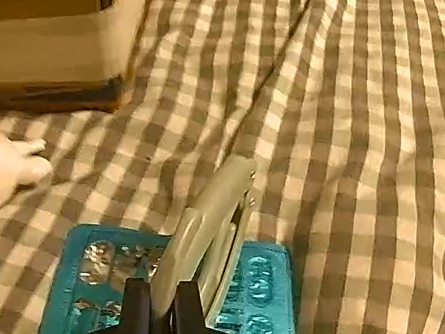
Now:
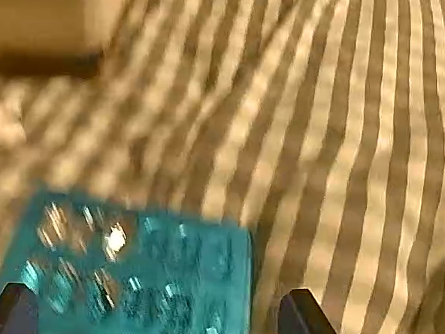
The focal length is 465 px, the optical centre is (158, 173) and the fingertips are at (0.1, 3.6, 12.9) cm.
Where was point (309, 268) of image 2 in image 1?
[349, 279]
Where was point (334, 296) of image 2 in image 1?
[376, 303]
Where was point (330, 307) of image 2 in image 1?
[373, 314]
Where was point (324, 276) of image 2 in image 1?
[364, 284]
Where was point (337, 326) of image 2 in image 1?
[382, 331]
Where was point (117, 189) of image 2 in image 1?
[150, 218]
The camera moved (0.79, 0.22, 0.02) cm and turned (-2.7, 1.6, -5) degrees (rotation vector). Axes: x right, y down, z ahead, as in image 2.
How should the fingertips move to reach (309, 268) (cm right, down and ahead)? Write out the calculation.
In image 1: (349, 279)
Lens distortion: too large to triangulate
Depth by eye ~ 16.5 cm
Right of the camera ~ 5.6 cm
Down from the camera ~ 3.6 cm
From the fingertips = (right, down, depth) - fingertips = (5.6, 3.6, 16.5) - (0.1, 3.6, 12.9) = (5.5, 0.0, 3.6) cm
Between the fingers? no
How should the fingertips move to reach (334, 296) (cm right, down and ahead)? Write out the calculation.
In image 1: (376, 303)
Lens distortion: too large to triangulate
Depth by eye ~ 15.6 cm
Right of the camera ~ 6.4 cm
Down from the camera ~ 4.5 cm
From the fingertips = (right, down, depth) - fingertips = (6.4, 4.5, 15.6) - (0.1, 3.6, 12.9) = (6.3, 0.9, 2.7) cm
Between the fingers? no
